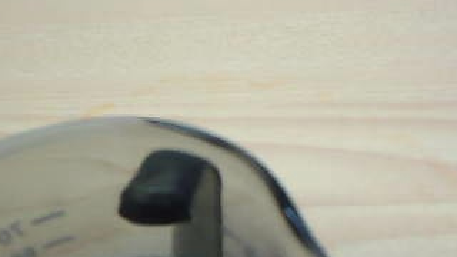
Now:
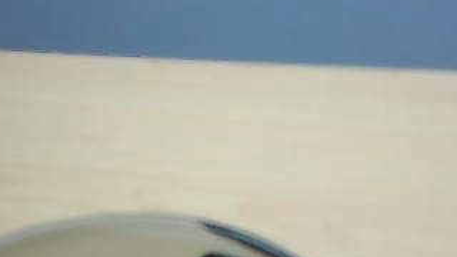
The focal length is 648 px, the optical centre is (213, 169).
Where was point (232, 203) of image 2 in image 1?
out of view
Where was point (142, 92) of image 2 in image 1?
out of view
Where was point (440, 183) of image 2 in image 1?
out of view
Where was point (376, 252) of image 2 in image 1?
out of view
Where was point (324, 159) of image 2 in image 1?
out of view
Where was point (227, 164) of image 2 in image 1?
out of view
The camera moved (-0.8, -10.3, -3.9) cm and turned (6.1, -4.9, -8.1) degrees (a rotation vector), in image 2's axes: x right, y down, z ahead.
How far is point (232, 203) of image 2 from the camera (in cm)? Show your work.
Same point in image 1: out of view, so can't triangulate
Depth ≈ 37.1 cm
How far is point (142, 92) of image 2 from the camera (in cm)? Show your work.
Same point in image 1: out of view, so can't triangulate
Depth ≈ 49.8 cm
